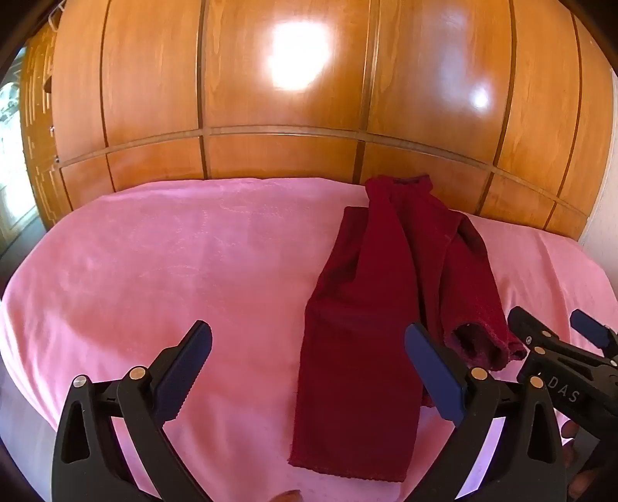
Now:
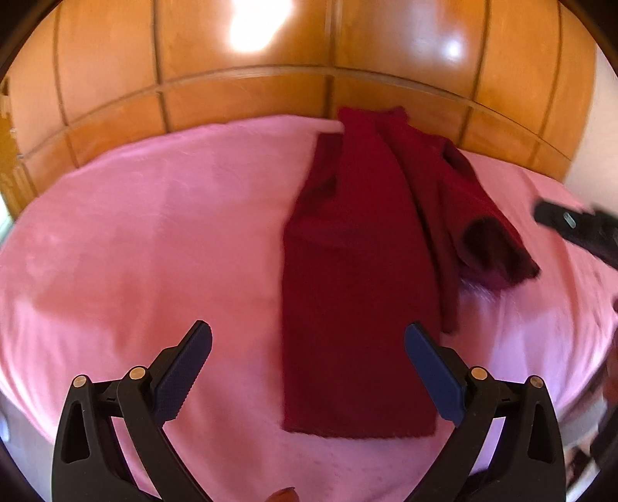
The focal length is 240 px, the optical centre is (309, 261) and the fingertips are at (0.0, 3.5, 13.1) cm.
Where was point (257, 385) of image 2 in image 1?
[275, 432]
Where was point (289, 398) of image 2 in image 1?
[296, 440]
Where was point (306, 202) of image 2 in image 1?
[329, 279]
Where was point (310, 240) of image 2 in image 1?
[327, 319]
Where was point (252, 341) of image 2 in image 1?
[274, 397]
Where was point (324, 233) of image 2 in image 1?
[342, 315]
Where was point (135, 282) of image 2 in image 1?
[175, 331]
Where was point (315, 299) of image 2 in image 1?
[328, 370]
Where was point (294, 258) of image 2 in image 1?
[313, 333]
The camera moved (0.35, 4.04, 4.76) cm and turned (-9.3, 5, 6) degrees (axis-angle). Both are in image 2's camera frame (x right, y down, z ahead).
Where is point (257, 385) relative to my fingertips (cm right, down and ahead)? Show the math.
Same point in image 1: (275, 432)
Lens distortion: too large to triangulate
Estimated depth ≈ 14.9 cm
Right of the camera ≈ -3.6 cm
Down from the camera ≈ 8.8 cm
From the fingertips = (right, down, depth) - fingertips = (-3.6, 8.8, 14.9) - (0.0, 3.5, 13.1) = (-3.6, 5.3, 1.8) cm
Between the fingers? no
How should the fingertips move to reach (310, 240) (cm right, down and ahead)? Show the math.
Same point in image 1: (327, 319)
Lens distortion: small
With the camera's turn undone = (327, 319) rotated by (9.3, -5, -6) degrees = (310, 278)
Disparity in y = 278 - 240 = 38 px
Pixels from centre = 278 - 261 = 17 px
Depth = (focal length × move down - pixels from centre × move ahead) / disparity = (240 × 4.04 - 17 × 4.76) / 38 = (969.6 - 80.92) / 38 = 888.68 / 38 = 23.4 cm
Right of the camera = (x - centre x) × depth / focal length = (310 - 309) × 23.4 / 240 = 0.1 cm
Down from the camera = (y - centre y) × depth / focal length = (240 - 261) × 23.4 / 240 = -2.0 cm
From the fingertips = (right, down, depth) - fingertips = (0.1, -2.0, 23.4) - (0.0, 3.5, 13.1) = (0.1, -5.5, 10.3) cm
Between the fingers? no
